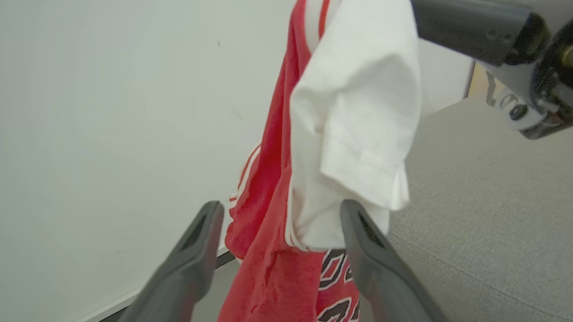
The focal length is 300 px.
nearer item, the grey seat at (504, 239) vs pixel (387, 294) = pixel (387, 294)
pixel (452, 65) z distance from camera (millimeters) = 1365
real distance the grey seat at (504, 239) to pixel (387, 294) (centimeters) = 47.4
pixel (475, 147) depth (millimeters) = 656
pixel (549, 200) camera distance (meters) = 0.485
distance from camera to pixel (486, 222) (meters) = 0.458
